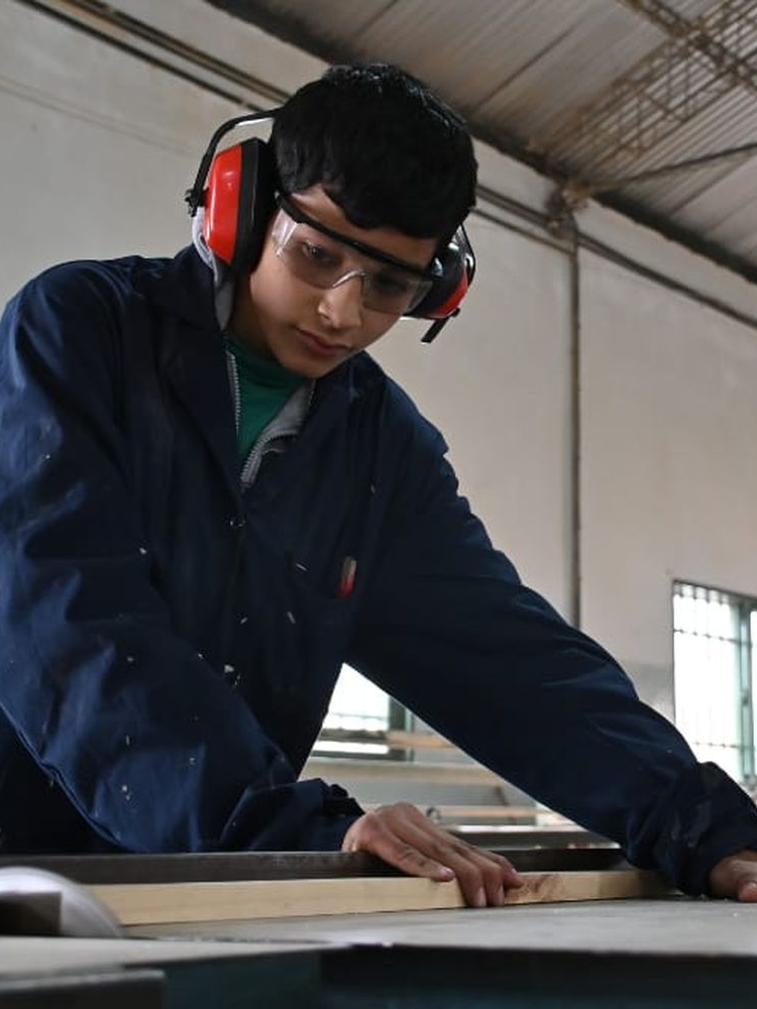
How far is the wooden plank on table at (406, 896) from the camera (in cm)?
109.3
